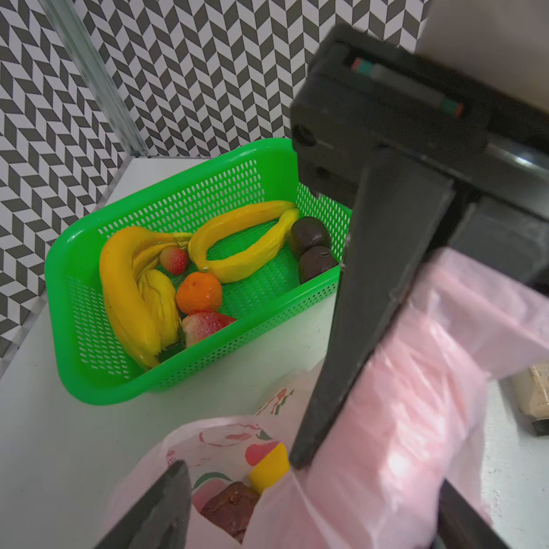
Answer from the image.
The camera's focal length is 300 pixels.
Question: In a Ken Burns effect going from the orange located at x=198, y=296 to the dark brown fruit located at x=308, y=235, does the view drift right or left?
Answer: right

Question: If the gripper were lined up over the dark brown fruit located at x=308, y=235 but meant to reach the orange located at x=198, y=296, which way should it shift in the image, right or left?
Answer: left

